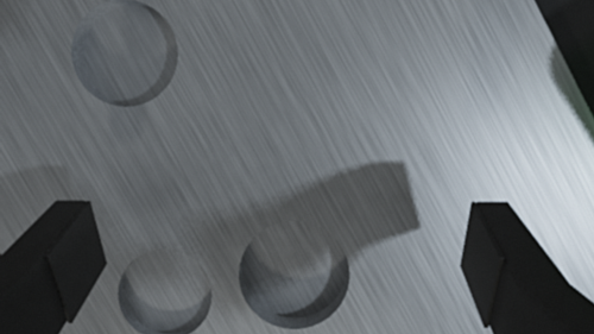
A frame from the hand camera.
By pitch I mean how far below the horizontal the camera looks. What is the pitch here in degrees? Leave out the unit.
82

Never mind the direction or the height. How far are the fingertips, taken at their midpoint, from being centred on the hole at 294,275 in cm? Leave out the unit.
2.0

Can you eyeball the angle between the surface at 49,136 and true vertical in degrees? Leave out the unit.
90

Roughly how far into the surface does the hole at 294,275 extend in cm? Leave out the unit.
0.8

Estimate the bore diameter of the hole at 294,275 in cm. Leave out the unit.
3.4

